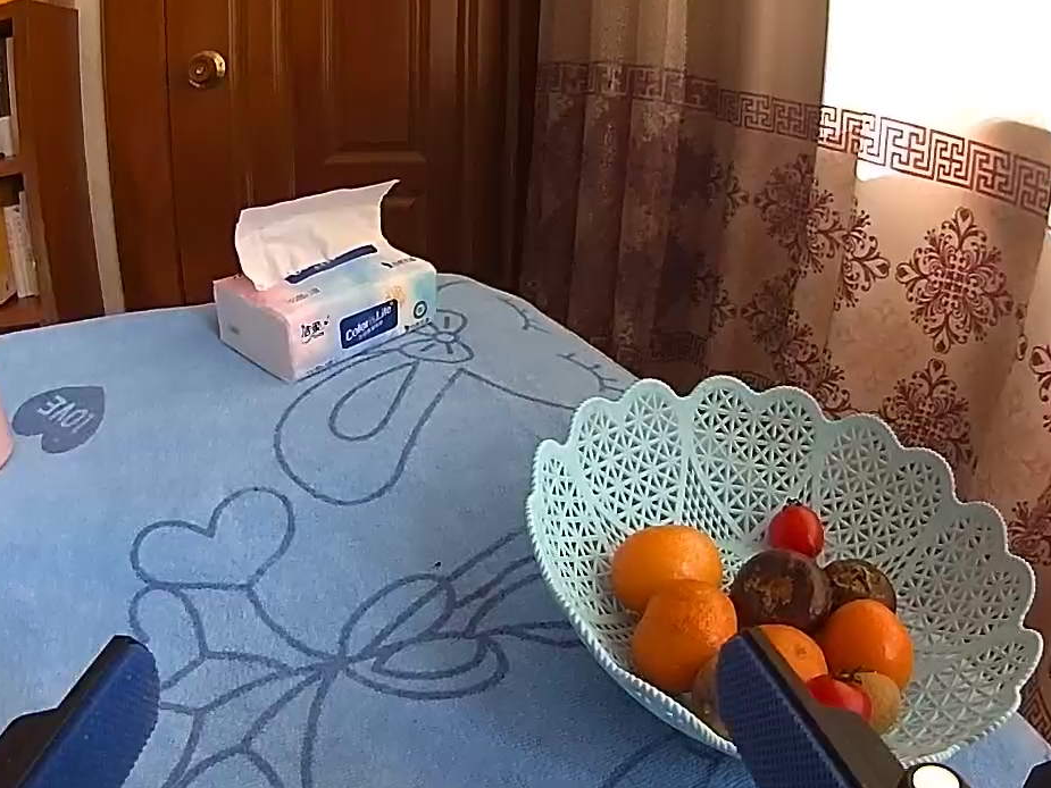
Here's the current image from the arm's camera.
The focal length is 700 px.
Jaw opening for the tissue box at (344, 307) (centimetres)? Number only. 6.4
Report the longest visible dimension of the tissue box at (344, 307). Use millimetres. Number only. 151
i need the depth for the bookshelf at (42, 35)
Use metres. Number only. 0.869
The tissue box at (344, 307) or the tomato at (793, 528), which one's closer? tomato
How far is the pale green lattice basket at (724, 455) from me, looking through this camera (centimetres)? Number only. 32.0
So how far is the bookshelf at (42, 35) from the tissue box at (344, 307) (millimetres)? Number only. 936
